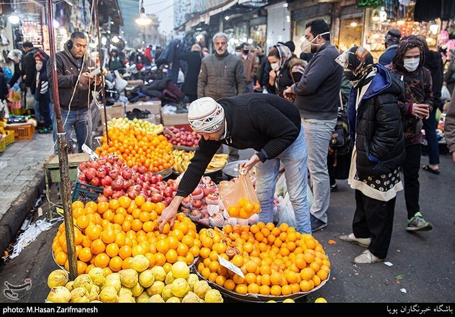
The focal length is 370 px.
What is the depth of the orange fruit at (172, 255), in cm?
275.6
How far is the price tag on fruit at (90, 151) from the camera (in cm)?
411.9
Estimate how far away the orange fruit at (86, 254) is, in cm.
264.0
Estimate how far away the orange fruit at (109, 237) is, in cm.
270.7
